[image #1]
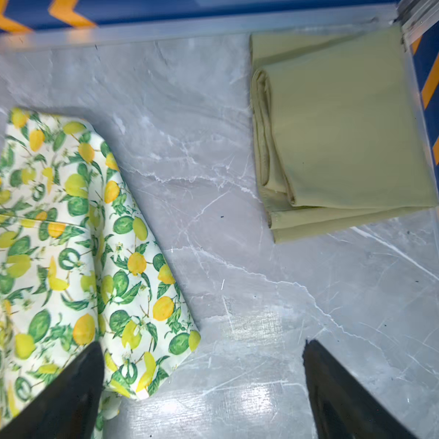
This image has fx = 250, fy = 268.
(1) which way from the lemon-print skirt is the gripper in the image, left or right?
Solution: right
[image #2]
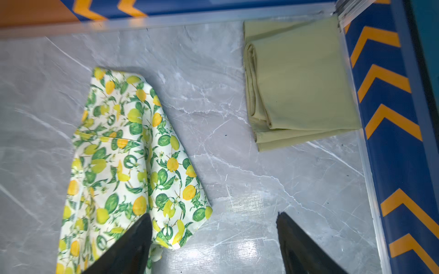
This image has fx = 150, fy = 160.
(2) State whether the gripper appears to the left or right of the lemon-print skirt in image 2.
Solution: right
